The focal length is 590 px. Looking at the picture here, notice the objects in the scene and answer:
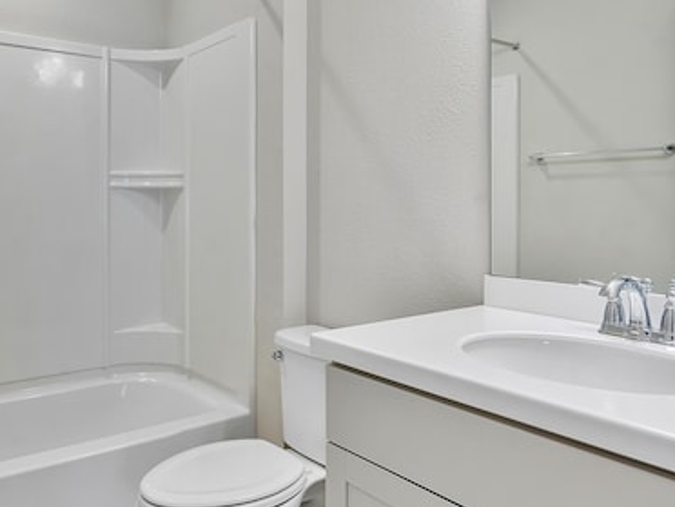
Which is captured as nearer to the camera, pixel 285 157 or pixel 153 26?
pixel 285 157

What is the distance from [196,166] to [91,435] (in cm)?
123

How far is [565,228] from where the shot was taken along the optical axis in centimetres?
147

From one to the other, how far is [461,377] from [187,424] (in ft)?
4.67

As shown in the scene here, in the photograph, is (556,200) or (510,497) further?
(556,200)

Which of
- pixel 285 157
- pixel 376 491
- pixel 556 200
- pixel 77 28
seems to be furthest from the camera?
pixel 77 28

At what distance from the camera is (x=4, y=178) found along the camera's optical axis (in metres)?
2.29

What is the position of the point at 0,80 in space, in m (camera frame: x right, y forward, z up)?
(-1.38, 2.25, 0.71)

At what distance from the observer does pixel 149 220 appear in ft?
9.02

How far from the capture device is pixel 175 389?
2542 mm

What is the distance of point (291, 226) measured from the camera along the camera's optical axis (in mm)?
2121

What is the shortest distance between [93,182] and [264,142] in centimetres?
91

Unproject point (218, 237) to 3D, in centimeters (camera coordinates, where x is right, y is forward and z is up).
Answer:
(-50, 242, 7)

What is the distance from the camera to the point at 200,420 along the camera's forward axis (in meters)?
2.13

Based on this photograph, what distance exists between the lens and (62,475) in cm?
176

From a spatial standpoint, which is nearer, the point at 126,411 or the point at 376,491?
the point at 376,491

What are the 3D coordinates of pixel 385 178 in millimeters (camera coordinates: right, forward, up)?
(142, 1840, 233)

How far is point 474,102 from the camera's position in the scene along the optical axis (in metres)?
1.59

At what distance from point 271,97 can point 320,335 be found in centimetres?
120

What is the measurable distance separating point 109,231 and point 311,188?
42.2 inches

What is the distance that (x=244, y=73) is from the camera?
7.23ft

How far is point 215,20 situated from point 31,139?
926 millimetres

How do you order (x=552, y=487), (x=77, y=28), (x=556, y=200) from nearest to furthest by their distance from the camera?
(x=552, y=487) → (x=556, y=200) → (x=77, y=28)
